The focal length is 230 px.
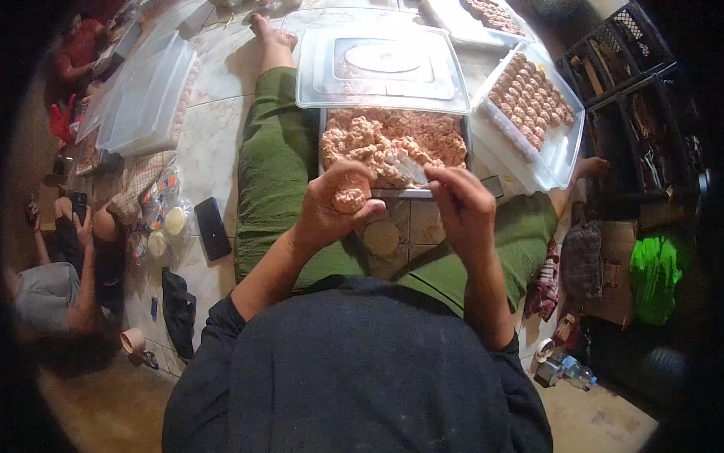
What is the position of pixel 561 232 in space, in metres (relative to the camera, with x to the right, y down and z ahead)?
(0.654, 0.017, 0.555)

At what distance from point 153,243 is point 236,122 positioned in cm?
41.4

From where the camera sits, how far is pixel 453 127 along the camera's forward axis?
1.428ft

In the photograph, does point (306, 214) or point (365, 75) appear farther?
point (365, 75)

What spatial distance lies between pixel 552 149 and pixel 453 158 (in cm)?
31.9

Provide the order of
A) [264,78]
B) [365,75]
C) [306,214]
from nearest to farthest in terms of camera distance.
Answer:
[306,214], [365,75], [264,78]

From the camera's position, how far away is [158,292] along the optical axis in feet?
1.596

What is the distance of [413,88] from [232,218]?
0.513m

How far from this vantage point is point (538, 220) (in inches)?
17.33

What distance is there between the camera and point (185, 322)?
1.563ft

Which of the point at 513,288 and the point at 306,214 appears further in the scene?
the point at 513,288

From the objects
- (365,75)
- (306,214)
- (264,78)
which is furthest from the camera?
(264,78)

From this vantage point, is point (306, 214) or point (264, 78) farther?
point (264, 78)

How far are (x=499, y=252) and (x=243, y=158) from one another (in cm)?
54.6

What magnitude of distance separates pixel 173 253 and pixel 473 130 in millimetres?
862

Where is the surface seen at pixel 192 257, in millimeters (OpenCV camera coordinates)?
(-463, 85, 513)

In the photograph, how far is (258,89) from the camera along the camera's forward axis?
17.67 inches

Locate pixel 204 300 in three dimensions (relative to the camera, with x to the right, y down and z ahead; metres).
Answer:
(-0.437, 0.206, 0.514)

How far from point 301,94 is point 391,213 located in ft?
1.049

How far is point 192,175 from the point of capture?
507mm

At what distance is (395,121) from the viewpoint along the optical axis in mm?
411

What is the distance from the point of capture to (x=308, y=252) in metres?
0.274

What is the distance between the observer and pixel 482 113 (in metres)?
0.412
